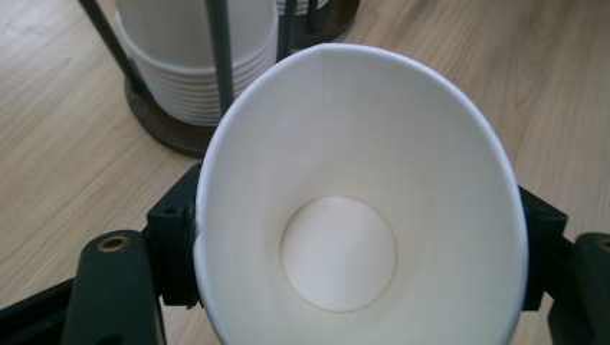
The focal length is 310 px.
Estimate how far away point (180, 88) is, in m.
0.149
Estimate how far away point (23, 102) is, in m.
0.187
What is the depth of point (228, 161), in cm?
7.5
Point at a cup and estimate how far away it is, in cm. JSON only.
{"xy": [360, 209], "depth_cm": 13.7}
